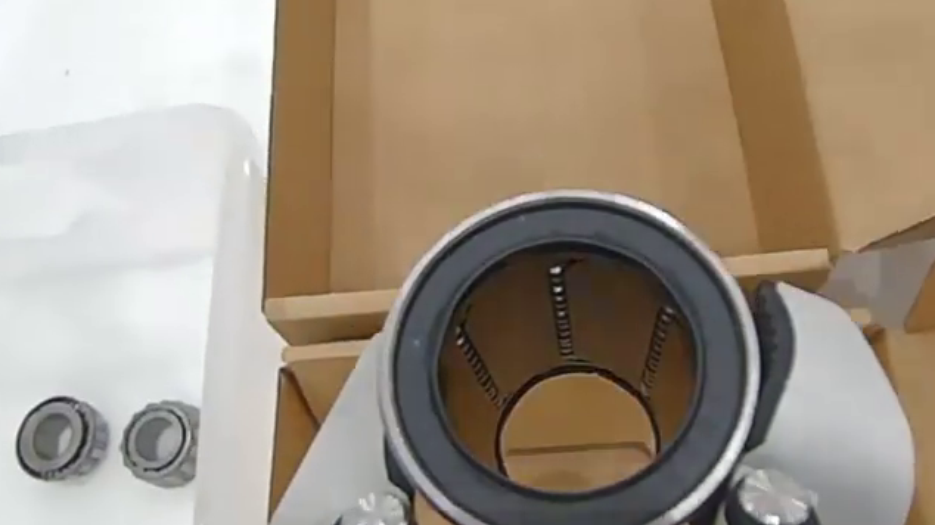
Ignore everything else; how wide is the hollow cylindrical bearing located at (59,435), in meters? It's about 0.04 m across.
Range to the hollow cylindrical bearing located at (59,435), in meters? 0.32 m.
